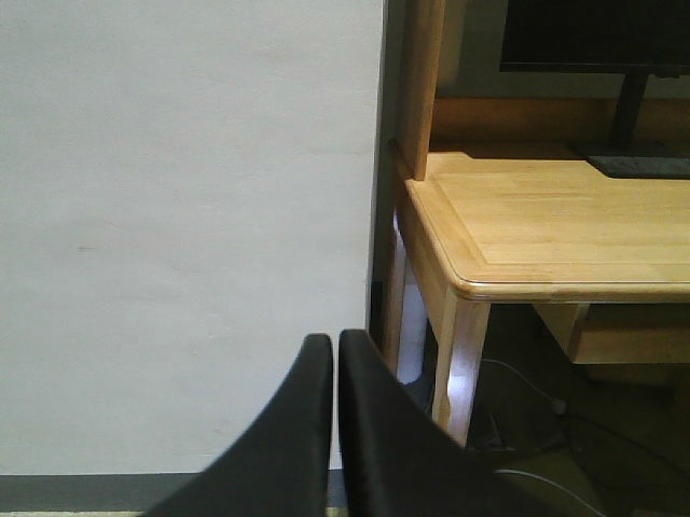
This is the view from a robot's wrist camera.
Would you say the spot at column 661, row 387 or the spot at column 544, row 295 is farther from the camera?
the spot at column 661, row 387
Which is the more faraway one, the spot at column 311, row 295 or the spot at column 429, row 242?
the spot at column 311, row 295
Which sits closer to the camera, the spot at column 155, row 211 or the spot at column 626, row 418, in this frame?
the spot at column 155, row 211
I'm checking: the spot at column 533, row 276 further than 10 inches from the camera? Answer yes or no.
yes
